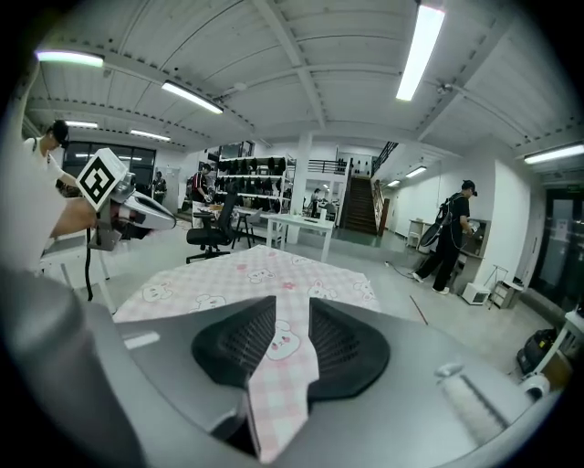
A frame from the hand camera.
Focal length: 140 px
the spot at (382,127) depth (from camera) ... 7.0 feet
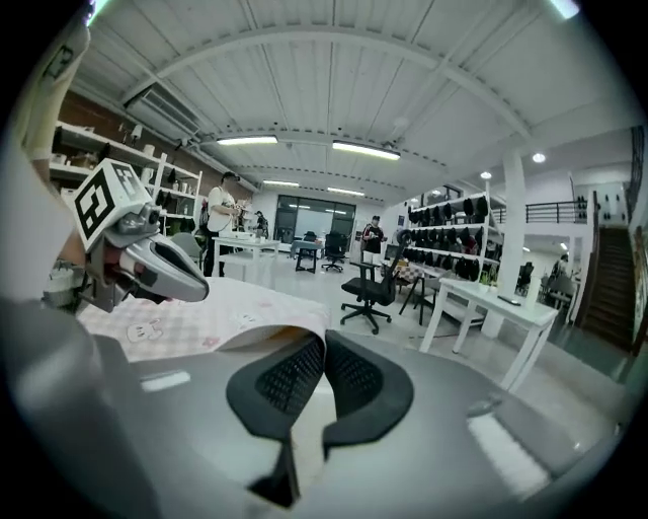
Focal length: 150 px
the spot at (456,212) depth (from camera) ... 6.6 feet
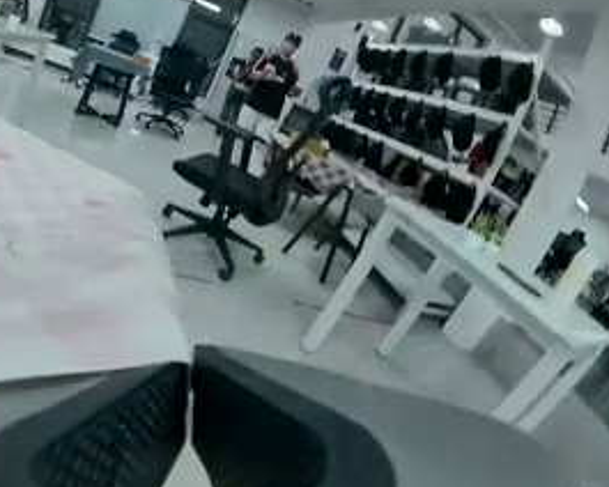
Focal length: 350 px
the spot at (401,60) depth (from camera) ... 9.2 feet
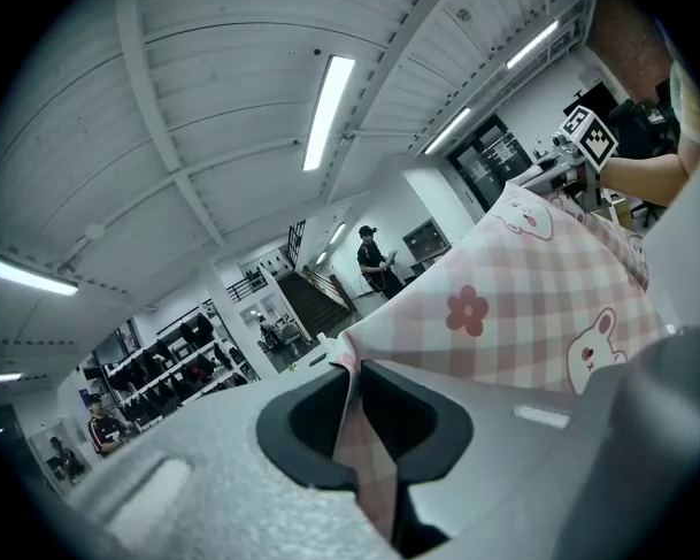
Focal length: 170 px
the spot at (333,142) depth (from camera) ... 6.4 feet
